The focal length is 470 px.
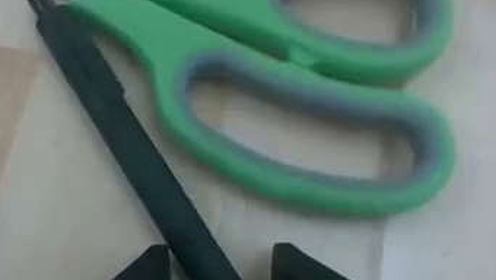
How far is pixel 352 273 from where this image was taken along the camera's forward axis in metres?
0.106

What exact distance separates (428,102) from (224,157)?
0.169 ft

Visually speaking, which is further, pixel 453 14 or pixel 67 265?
pixel 453 14

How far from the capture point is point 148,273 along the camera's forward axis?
0.086 m

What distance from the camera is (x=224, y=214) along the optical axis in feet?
0.352

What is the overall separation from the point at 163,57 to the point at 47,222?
0.047 meters

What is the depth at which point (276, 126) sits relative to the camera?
11.6cm

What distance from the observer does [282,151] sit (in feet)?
0.372

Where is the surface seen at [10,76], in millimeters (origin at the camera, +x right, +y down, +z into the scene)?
(-58, -16, 110)

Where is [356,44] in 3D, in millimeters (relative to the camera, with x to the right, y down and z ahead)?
(25, -22, 121)

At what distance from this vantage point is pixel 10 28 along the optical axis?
115 millimetres

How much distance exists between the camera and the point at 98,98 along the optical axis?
108 millimetres

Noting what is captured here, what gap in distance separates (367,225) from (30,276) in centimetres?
7.6

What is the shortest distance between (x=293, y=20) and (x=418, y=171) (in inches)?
1.79

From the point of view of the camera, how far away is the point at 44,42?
113 mm

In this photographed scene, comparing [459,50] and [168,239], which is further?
[459,50]
